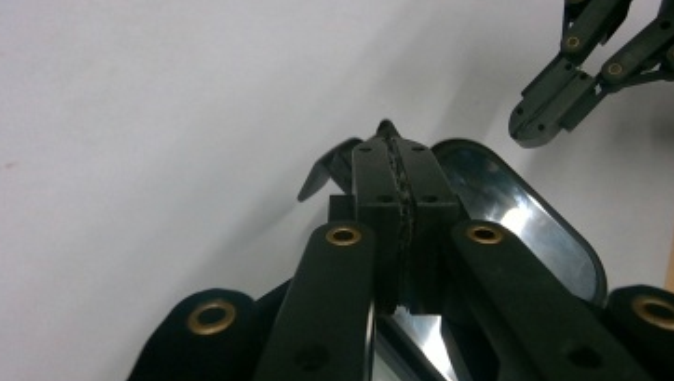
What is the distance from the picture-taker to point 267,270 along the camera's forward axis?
199 mm

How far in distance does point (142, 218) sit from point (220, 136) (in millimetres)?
58

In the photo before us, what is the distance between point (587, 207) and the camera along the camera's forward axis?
245 mm

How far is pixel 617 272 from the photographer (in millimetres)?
228

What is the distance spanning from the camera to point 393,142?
0.12 m

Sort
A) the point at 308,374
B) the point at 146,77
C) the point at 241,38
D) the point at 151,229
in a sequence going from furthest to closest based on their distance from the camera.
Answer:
the point at 241,38 > the point at 146,77 > the point at 151,229 > the point at 308,374

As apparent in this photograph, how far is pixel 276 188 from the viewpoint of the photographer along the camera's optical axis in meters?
0.22

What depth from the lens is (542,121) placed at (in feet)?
0.57

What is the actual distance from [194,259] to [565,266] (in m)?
0.16

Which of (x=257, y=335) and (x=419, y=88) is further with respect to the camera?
(x=419, y=88)

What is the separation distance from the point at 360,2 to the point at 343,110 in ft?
0.33

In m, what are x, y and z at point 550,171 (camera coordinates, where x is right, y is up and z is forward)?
(0.137, 0.012, 0.252)

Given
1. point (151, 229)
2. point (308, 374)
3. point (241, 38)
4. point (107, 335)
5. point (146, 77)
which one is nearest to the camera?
point (308, 374)

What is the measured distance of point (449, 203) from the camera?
0.08 metres

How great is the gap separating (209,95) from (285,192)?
0.07 m

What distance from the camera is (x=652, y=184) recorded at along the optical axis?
0.26 m

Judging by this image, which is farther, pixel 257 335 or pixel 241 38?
pixel 241 38

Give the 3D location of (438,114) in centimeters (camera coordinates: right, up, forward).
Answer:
(6.6, 5.0, 25.8)

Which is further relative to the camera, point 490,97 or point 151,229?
point 490,97

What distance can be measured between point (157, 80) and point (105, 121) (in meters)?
0.04

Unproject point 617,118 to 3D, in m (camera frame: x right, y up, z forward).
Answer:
(0.207, 0.054, 0.285)

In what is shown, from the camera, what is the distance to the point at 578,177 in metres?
0.25

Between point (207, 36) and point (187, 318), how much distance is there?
0.23 m
